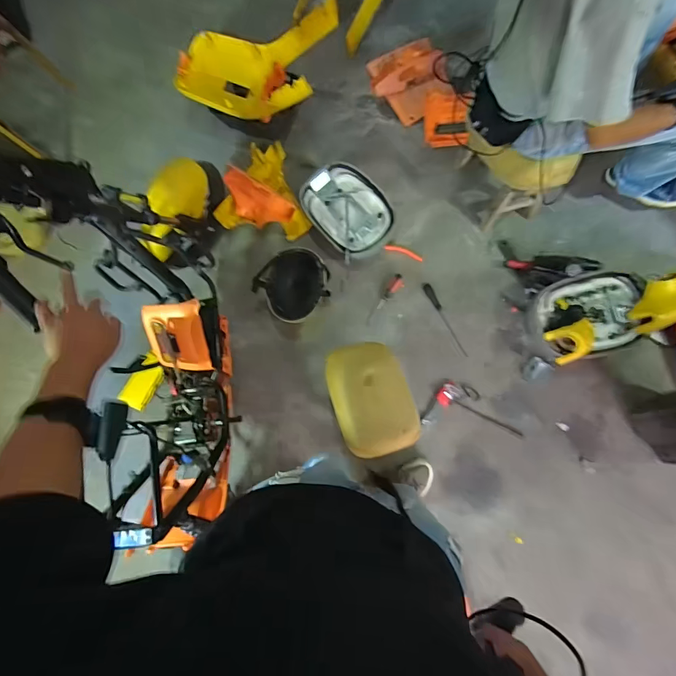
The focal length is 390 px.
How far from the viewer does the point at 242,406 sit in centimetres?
136.5

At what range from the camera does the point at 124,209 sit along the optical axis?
1.03 meters

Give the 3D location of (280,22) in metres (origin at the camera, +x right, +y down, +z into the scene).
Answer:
(-0.270, -1.450, 1.905)

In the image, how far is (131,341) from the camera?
52.10 inches

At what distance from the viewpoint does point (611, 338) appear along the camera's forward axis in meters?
1.37

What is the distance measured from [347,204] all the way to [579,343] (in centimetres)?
91.0

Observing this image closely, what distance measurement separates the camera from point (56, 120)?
167.0 centimetres

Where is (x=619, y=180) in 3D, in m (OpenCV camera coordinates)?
(0.946, -0.525, 1.415)

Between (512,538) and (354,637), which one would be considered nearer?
(354,637)

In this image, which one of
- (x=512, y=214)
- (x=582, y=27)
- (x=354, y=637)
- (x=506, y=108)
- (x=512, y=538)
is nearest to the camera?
(x=354, y=637)

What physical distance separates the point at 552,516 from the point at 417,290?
2.950 ft

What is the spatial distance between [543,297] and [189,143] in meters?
1.49

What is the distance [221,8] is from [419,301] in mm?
1665

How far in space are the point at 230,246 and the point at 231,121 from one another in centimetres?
47.4

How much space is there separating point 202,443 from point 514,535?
106.9cm

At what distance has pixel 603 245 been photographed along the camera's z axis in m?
1.59

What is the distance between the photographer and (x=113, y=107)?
71.67 inches

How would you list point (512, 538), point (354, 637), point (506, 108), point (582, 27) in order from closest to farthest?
point (354, 637), point (582, 27), point (506, 108), point (512, 538)

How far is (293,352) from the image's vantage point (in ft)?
4.57

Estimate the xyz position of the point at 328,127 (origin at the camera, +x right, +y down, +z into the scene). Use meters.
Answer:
(-0.044, -0.877, 1.713)

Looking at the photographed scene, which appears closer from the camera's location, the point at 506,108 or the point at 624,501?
the point at 506,108

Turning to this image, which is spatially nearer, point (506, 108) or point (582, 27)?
point (582, 27)

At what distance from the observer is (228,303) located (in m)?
1.54
